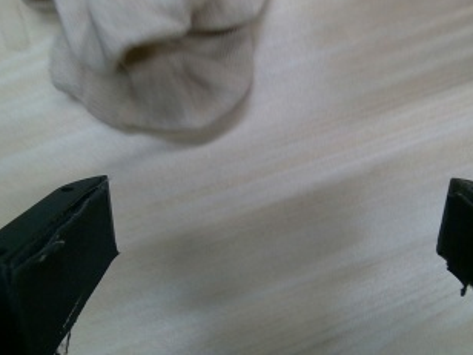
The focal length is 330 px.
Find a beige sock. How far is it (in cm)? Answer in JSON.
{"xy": [151, 54], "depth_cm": 12.7}
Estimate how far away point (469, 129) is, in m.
0.13
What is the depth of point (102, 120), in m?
0.13
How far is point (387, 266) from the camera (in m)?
0.12
